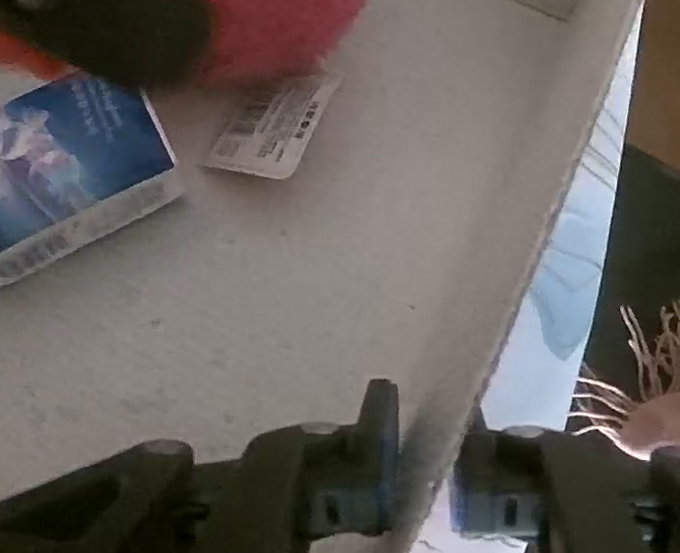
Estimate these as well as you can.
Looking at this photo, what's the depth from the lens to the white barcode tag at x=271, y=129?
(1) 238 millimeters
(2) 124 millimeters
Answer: 1
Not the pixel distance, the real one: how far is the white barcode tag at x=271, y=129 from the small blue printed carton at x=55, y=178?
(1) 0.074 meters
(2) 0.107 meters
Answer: 1
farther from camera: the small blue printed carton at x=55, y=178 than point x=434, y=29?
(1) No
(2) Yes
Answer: 1
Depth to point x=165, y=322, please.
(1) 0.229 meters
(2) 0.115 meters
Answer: 1
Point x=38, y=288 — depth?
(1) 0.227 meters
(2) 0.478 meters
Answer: 1
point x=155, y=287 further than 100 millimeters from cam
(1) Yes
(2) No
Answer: 1
